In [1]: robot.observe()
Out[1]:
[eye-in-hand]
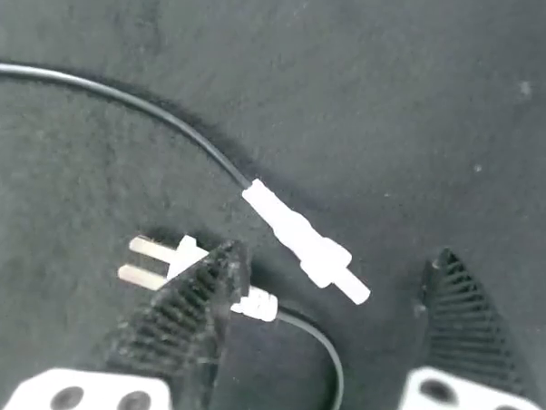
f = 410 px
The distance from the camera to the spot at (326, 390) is 7.0 inches.
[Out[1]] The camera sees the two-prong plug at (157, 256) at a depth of 5.6 inches.
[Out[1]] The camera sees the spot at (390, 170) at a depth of 6.0 inches.
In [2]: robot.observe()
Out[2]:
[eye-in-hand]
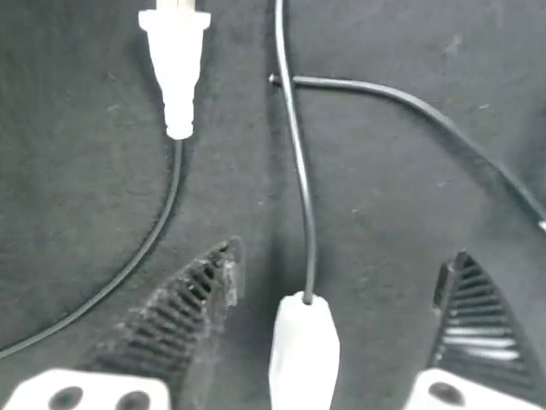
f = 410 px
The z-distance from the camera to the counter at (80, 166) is 5.9 inches.
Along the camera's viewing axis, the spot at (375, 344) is 8.0 inches out.
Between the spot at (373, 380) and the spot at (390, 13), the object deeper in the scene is the spot at (373, 380).
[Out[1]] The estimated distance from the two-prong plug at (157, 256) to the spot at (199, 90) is 2.3 inches.
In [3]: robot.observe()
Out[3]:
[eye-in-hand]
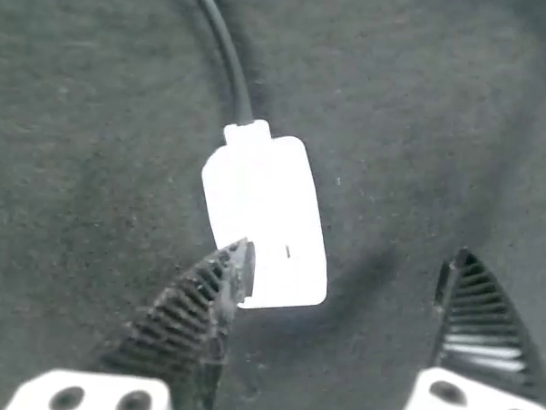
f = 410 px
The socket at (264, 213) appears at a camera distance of 5.2 inches.
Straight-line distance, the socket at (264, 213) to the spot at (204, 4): 2.4 inches.
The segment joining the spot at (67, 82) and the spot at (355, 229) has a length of 3.8 inches.
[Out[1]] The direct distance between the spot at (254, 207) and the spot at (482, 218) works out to 3.7 inches.
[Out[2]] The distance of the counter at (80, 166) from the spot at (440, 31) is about 5.6 inches.
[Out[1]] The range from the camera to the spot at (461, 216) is 6.5 inches.
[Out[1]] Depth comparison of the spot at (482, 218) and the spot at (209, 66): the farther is the spot at (482, 218).
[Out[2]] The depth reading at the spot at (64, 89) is 5.5 inches.
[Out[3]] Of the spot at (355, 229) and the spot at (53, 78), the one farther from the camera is the spot at (355, 229).
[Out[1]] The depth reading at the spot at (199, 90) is 5.2 inches.
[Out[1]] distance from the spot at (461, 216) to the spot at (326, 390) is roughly 3.6 inches
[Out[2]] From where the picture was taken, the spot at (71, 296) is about 6.6 inches away.
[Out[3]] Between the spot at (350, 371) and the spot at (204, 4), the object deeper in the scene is the spot at (350, 371).
